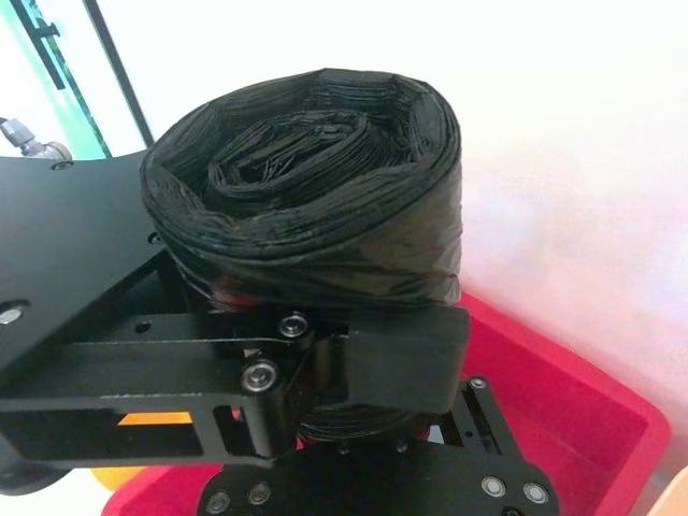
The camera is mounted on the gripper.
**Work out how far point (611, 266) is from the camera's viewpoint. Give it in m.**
approx. 0.204 m

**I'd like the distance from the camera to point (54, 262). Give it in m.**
approx. 0.075 m

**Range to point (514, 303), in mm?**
approx. 272 mm

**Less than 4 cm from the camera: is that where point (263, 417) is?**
no

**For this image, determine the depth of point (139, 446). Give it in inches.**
approx. 2.6 in

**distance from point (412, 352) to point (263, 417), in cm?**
approx. 3.0 cm

